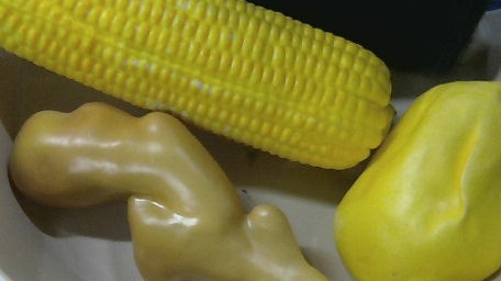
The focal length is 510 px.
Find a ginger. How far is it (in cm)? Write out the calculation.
Location: (90, 155)
Endpoints: (143, 277), (220, 168)
Apparent span = √((220 - 143)² + (277 - 168)²) = 133 px
Physical span ≈ 4.7 cm
Distance = focal length × physical span / apparent span = 510 × 4.7 / 133 = 18.0 cm
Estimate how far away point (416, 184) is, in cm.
16.8
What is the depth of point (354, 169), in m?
0.217
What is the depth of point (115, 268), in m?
0.196
